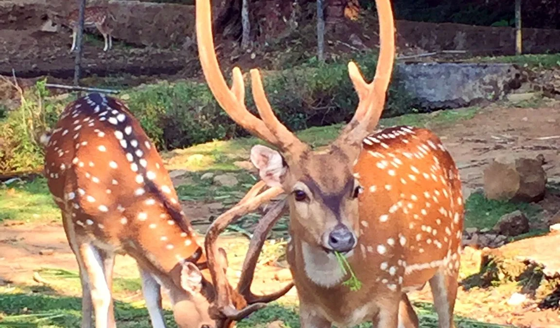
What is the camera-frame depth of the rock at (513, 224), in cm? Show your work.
Edges: (493, 227), (529, 227)
Actual size parallel to the image plane ≈ 27.1 cm
Size in the image = 529 - 493 = 36 px
Focal length ≈ 1060 px
Depth = focal length · actual size / size in the image = 1060 · 27.1 / 36 = 797.9 cm
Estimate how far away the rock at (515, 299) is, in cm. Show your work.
Edges: (507, 300), (526, 300)
Actual size parallel to the image plane ≈ 12.2 cm
Size in the image = 526 - 507 = 19 px
Depth = focal length · actual size / size in the image = 1060 · 12.2 / 19 = 680.6 cm
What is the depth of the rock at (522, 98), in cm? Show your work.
Edges: (507, 99), (535, 96)
Actual size parallel to the image plane ≈ 35.1 cm
Size in the image = √((535 - 507)² + (99 - 96)²) = 28 px
Depth = focal length · actual size / size in the image = 1060 · 35.1 / 28 = 1328.8 cm
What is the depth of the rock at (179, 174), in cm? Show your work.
Edges: (169, 175), (187, 171)
Actual size parallel to the image plane ≈ 18.9 cm
Size in the image = √((187 - 169)² + (175 - 171)²) = 18 px
Depth = focal length · actual size / size in the image = 1060 · 18.9 / 18 = 1113.0 cm
